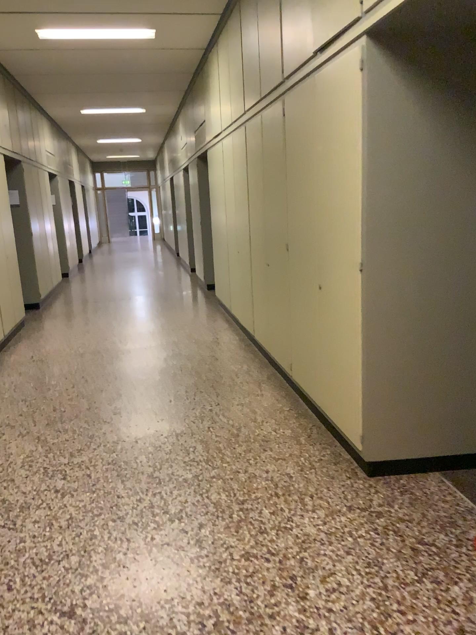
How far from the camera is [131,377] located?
15.3 ft

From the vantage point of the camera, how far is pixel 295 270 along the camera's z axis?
12.2 feet

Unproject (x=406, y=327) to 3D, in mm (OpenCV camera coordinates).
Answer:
(854, 85, 2666)

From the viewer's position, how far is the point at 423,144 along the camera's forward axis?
2506mm

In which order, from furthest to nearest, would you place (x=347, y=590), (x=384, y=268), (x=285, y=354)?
(x=285, y=354), (x=384, y=268), (x=347, y=590)

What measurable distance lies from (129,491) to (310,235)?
1.84 meters

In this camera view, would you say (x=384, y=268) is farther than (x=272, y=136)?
No

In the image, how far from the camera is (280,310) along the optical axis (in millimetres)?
4207

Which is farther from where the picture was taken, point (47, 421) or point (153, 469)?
point (47, 421)

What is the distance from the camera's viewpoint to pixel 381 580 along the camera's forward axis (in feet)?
6.90

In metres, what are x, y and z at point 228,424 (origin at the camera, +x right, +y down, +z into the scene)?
(-0.06, 0.78, 3.64)

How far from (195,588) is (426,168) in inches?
83.5

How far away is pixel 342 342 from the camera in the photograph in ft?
9.59

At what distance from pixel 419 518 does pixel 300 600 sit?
77 cm

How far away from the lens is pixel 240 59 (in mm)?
4684

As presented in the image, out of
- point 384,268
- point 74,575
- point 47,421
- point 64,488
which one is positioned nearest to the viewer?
point 74,575

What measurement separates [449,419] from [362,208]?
1.21 metres

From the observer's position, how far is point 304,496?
273 centimetres

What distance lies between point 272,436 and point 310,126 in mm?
1935

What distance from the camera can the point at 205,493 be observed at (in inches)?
110

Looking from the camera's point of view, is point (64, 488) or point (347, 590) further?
point (64, 488)

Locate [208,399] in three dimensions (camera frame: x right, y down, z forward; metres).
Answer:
(-0.22, 0.69, 4.09)

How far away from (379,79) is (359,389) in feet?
4.90
